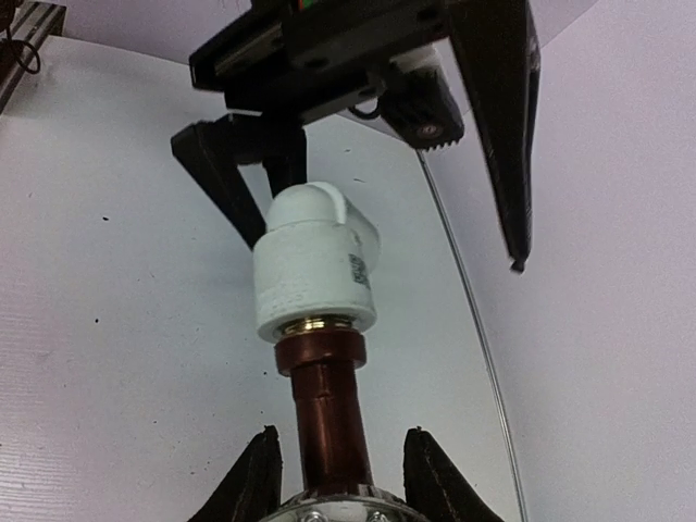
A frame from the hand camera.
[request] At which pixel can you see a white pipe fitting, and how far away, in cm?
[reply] (313, 272), 11 centimetres
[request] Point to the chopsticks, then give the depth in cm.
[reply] chopsticks not visible
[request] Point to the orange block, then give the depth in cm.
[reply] not in this picture
